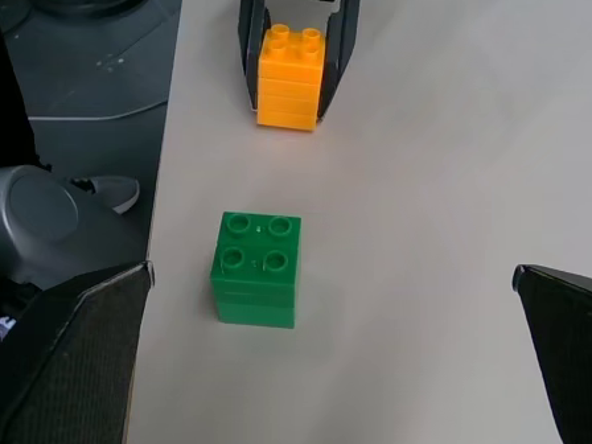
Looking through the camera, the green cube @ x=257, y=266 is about 18.6 cm away.
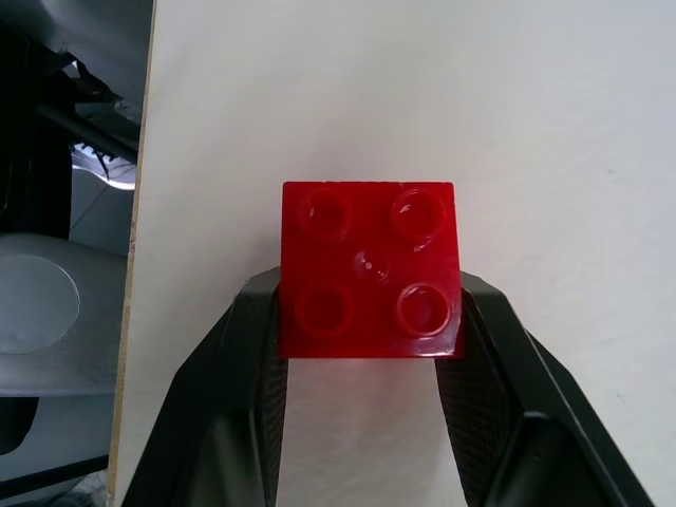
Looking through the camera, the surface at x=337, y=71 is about 13.0 cm away.
